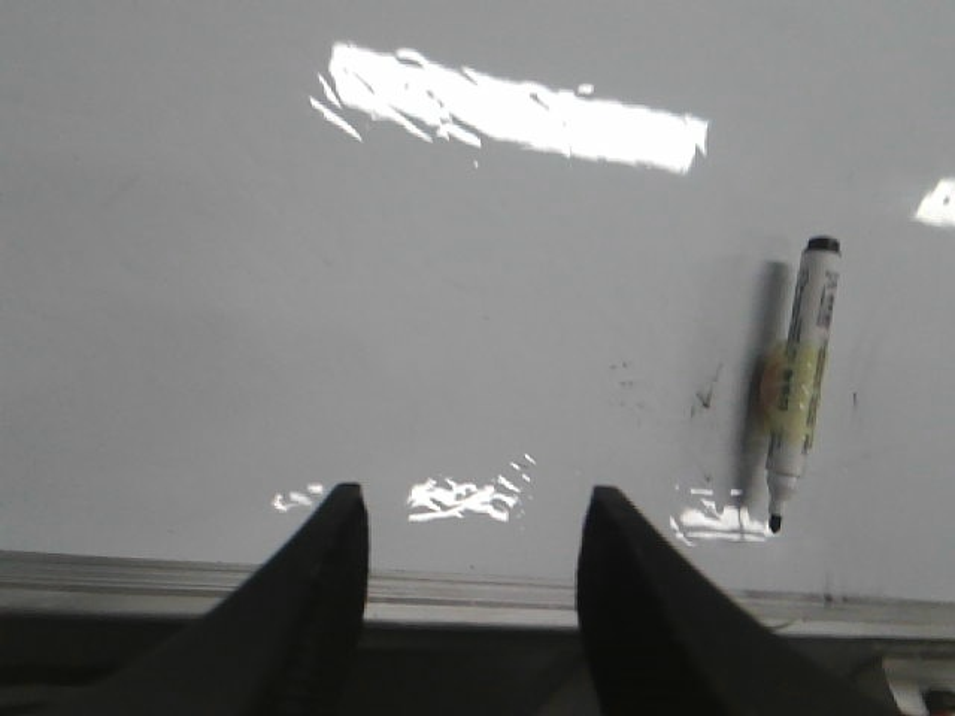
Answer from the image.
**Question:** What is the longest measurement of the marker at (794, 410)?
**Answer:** 13.2 cm

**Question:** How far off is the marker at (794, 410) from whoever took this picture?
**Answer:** 31.0 cm

